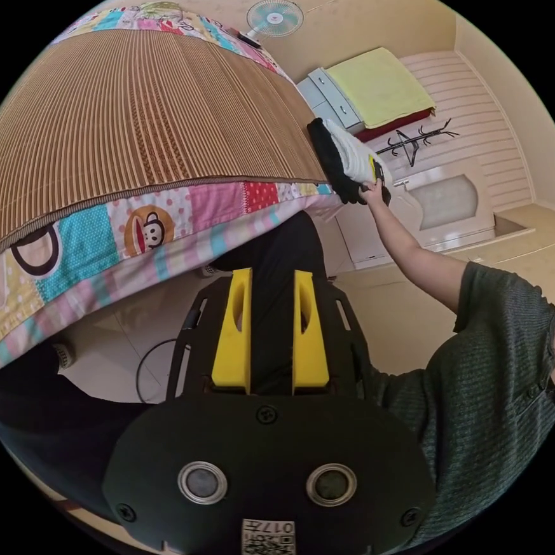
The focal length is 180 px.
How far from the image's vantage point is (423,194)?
1654 millimetres

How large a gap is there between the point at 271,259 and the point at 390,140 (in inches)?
94.43

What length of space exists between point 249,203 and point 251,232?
0.07m

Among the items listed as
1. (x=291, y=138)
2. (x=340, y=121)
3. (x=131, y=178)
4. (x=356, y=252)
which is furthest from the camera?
(x=356, y=252)

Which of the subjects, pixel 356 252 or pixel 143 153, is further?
pixel 356 252

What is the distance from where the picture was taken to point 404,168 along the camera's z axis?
64.41 inches

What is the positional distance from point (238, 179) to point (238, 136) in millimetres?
143

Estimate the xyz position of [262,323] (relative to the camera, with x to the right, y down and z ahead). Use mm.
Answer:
(-31, 98, 372)

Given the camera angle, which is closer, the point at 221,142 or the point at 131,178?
the point at 131,178

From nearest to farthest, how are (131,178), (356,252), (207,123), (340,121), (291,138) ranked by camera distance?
(131,178) < (207,123) < (291,138) < (340,121) < (356,252)

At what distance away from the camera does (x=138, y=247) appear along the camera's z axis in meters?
0.19

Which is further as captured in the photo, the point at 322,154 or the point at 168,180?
the point at 322,154

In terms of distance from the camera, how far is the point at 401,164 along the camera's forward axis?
5.380 ft

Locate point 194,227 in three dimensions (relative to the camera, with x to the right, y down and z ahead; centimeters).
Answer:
(-13.2, -7.8, 25.9)

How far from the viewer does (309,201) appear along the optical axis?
1.718ft

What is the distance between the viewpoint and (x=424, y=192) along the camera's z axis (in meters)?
1.64

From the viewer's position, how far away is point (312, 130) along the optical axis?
637 mm

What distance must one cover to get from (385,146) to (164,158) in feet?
8.23

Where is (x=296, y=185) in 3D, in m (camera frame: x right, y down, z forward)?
(0.055, -0.264, 0.473)

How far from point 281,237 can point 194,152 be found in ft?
0.90

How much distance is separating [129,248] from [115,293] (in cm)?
7.4

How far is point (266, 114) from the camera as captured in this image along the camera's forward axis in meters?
0.44

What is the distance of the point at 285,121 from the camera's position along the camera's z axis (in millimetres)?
523
